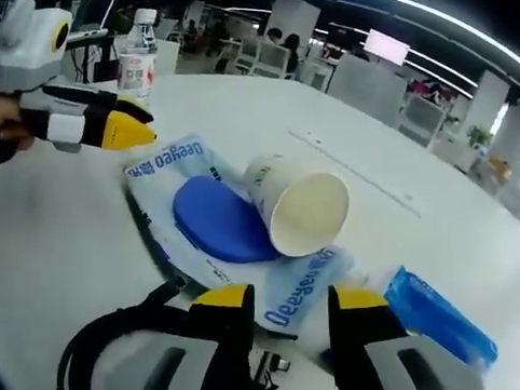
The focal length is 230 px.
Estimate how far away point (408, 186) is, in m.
0.412
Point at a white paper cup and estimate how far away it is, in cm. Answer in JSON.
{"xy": [301, 199], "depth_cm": 16.0}
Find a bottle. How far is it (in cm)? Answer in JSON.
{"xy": [138, 56], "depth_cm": 21.8}
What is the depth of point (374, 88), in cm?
123.7
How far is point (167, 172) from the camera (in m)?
0.209
